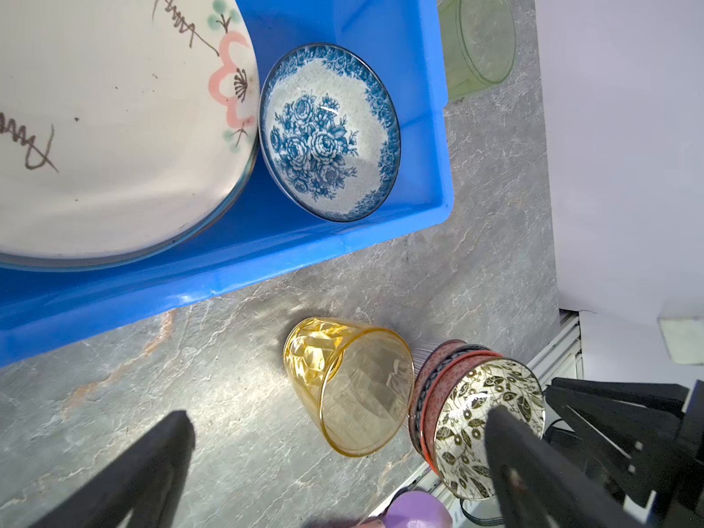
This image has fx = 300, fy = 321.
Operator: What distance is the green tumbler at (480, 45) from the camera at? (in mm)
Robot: Around 256 millimeters
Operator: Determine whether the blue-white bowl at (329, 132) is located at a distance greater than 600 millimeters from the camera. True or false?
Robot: False
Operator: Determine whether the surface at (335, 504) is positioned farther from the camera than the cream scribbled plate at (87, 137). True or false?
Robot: True
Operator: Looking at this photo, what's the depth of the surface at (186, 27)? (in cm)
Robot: Around 18.0 centimeters
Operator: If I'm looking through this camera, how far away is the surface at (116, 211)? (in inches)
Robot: Around 6.4 inches
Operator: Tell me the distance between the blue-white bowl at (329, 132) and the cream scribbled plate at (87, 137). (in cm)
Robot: Around 16.8 centimeters
